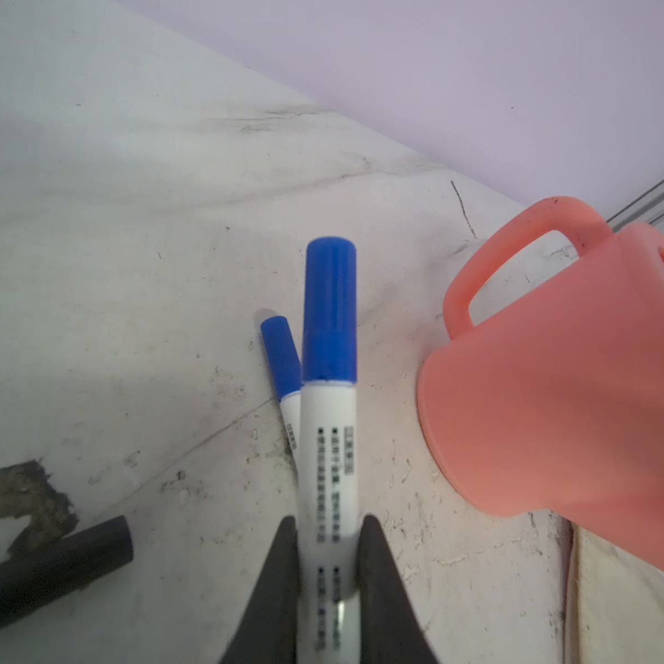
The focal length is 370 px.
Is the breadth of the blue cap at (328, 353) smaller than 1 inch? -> Yes.
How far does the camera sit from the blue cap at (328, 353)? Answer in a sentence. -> In this image, the depth of the blue cap at (328, 353) is roughly 3 inches.
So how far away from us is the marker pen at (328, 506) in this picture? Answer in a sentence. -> The depth of the marker pen at (328, 506) is 3 inches.
